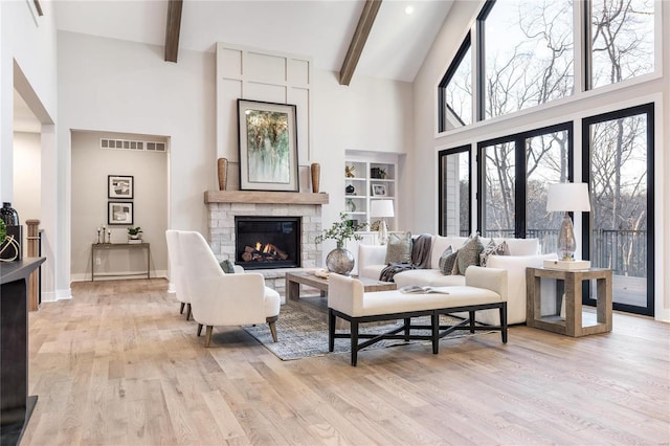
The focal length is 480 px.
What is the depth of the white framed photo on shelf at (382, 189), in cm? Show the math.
Opposite edges: (371, 190), (393, 190)
True size ≈ 40.0 cm
Size in pixels = 393 - 371 = 22 px
Distance from the camera = focal length × true size / size in pixels = 480 × 40.0 / 22 = 872.7 cm
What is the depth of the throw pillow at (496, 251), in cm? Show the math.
Opposite edges: (480, 255), (509, 255)
True size ≈ 29.0 cm
Size in pixels = 509 - 480 = 29 px
Distance from the camera = focal length × true size / size in pixels = 480 × 29.0 / 29 = 480.0 cm
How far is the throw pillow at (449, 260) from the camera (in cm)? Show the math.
Opposite edges: (451, 246), (443, 274)
True size ≈ 31.4 cm
Size in pixels = √((451 - 443)² + (274 - 246)²) = 29 px
Distance from the camera = focal length × true size / size in pixels = 480 × 31.4 / 29 = 519.7 cm
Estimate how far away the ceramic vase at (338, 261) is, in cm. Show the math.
Opposite edges: (338, 242), (338, 274)
True size ≈ 31.3 cm
Size in pixels = 274 - 242 = 32 px
Distance from the camera = focal length × true size / size in pixels = 480 × 31.3 / 32 = 469.5 cm
